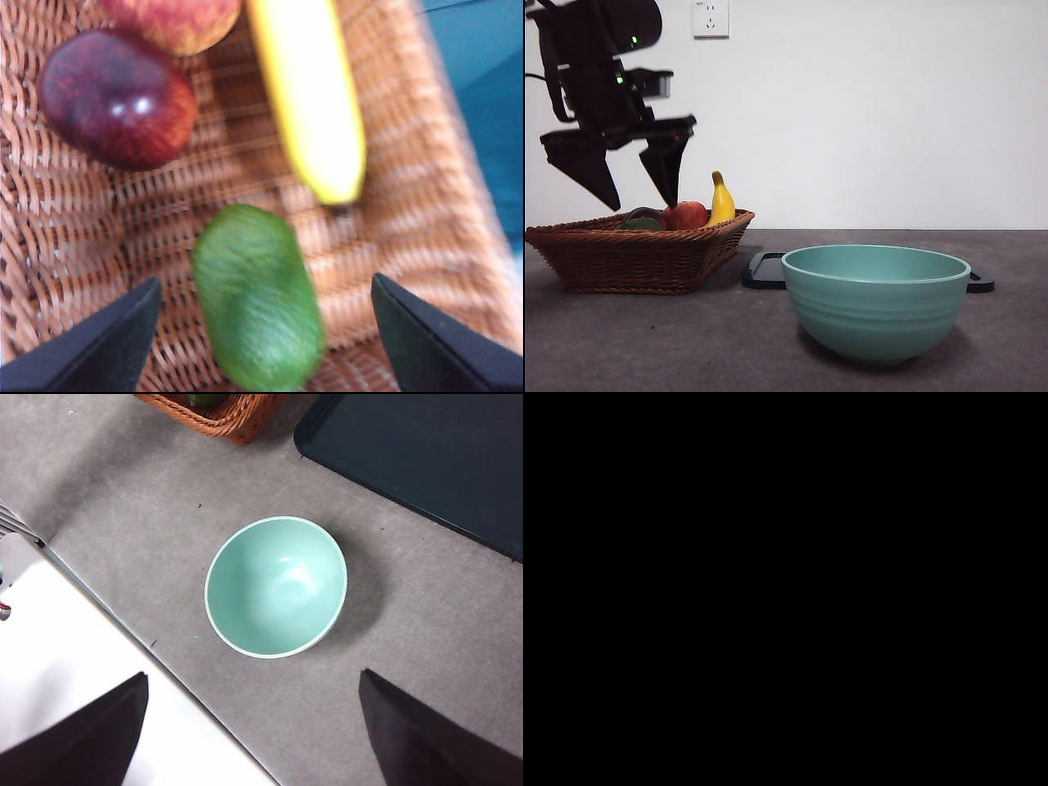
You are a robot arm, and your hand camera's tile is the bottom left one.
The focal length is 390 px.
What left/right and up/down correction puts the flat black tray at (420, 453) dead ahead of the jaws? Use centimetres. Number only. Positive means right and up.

[15.2, 5.8]

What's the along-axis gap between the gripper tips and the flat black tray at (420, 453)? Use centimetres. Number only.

27.4

